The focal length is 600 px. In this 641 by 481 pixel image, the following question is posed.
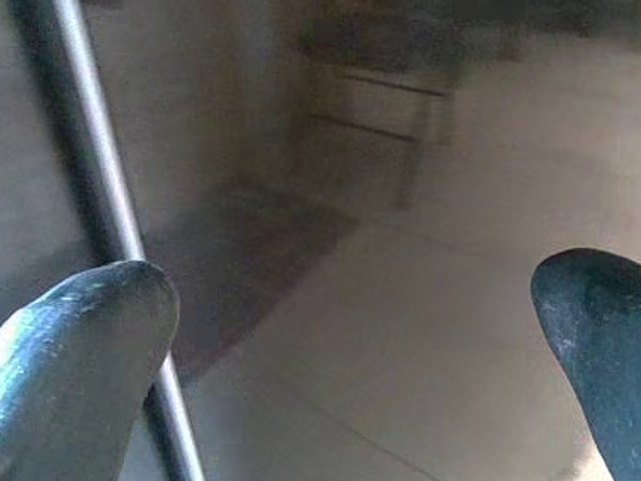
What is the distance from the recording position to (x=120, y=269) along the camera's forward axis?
0.298 ft

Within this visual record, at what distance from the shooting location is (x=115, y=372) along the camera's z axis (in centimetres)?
7.7

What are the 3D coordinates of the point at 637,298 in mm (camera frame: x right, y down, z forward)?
(40, 7, 74)

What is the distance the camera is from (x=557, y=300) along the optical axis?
9.2 centimetres

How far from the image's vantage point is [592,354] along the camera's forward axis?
0.270ft

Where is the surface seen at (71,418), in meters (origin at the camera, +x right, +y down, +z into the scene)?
(-0.027, 0.020, 0.066)

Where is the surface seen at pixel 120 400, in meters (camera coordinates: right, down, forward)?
(-0.026, 0.021, 0.078)

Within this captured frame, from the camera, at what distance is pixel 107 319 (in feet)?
0.254

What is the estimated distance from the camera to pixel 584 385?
0.085m

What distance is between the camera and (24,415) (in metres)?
0.062

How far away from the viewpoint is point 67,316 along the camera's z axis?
0.076m

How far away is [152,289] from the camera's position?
9.4cm
